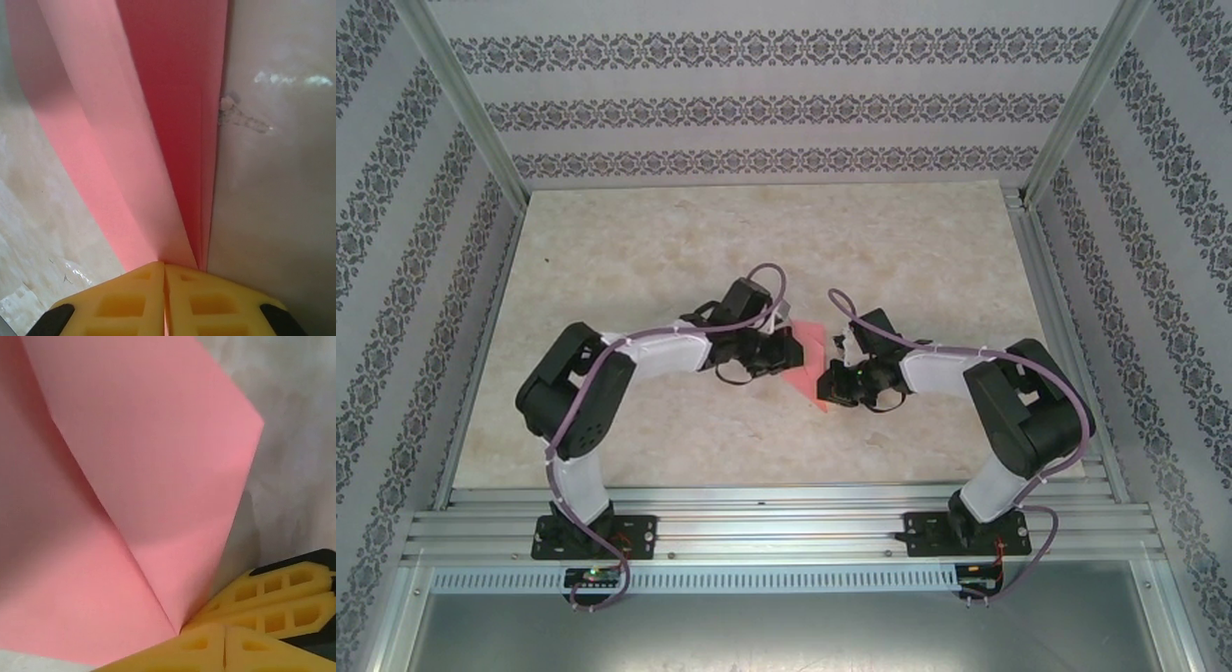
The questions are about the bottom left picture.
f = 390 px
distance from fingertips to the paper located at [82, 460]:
6.4 cm
